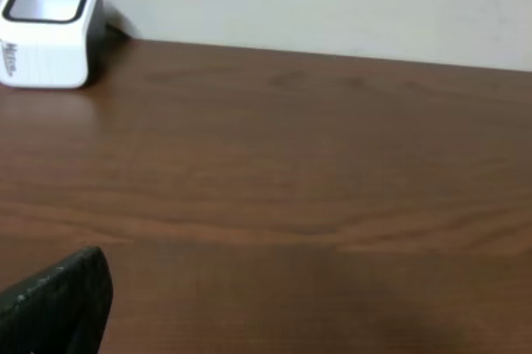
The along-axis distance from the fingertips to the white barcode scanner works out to 0.352 m.
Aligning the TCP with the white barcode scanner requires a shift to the left.
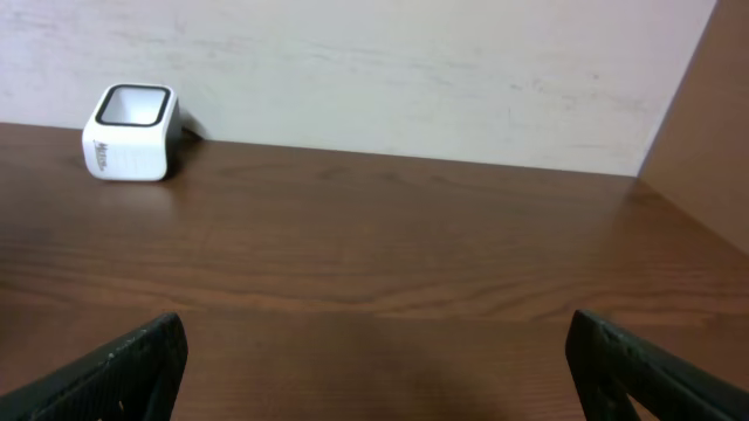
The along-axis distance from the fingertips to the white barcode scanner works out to 0.352 m.
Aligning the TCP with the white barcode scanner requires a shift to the left.
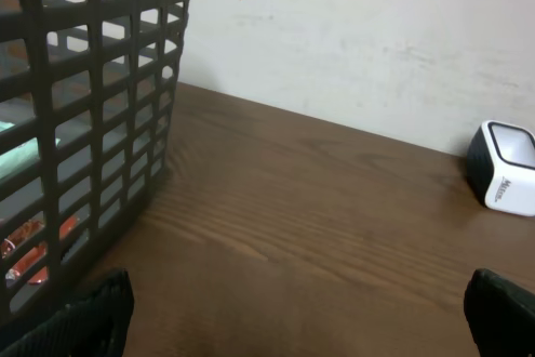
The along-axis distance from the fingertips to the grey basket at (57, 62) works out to 0.086 m.
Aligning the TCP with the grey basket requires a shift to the left.
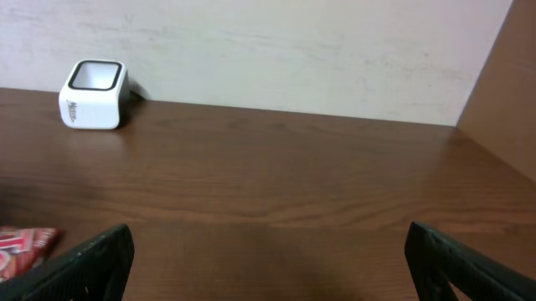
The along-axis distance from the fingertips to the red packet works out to 0.110 m.
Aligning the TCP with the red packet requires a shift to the left.
